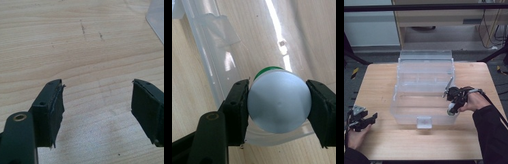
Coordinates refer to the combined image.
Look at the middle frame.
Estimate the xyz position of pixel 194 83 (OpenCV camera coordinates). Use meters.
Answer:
(-0.080, 0.001, 0.207)

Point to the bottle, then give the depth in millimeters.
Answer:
[278,104], 87 millimeters

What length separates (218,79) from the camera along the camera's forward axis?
205 mm

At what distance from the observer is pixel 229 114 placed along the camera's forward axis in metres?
0.075

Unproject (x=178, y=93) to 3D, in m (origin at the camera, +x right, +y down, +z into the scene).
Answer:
(-0.102, 0.015, 0.209)

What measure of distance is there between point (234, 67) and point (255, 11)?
7.8 centimetres

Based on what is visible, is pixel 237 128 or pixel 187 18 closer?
pixel 237 128

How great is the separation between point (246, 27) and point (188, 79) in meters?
0.104

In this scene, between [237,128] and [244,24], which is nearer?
[237,128]

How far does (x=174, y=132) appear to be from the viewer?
0.215 meters

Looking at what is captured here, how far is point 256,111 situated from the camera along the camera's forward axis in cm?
9.0

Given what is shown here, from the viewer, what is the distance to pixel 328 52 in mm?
197

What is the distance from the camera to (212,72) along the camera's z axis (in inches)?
8.07

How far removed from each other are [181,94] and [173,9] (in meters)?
0.112

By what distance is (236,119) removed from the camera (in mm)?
75

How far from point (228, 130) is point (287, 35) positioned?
159 mm

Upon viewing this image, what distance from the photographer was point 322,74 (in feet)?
0.655

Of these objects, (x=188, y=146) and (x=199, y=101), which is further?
(x=199, y=101)
